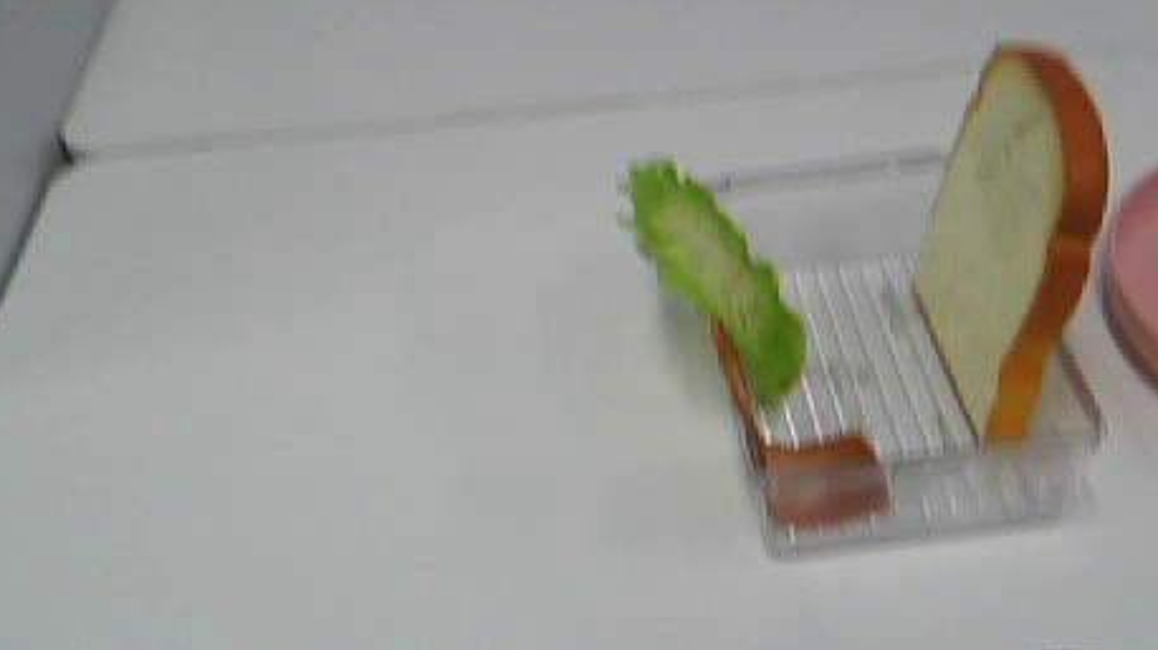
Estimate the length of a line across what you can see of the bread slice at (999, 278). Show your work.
Physical size ≈ 14.6 cm
Opposite edges: (963, 408), (1063, 58)
Apparent size = √((1063 − 963)² + (408 − 58)²) = 364 px
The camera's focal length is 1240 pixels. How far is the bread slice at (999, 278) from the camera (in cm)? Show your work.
Distance from the camera = focal length × physical size ÷ apparent size = 1240 × 14.6 ÷ 364 = 49.7 cm
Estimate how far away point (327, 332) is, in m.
0.593
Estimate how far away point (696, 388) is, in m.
0.556
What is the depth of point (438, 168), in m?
0.688
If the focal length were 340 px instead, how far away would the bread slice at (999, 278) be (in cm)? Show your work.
Distance from the camera = focal length × physical size ÷ apparent size = 340 × 14.6 ÷ 364 = 13.6 cm
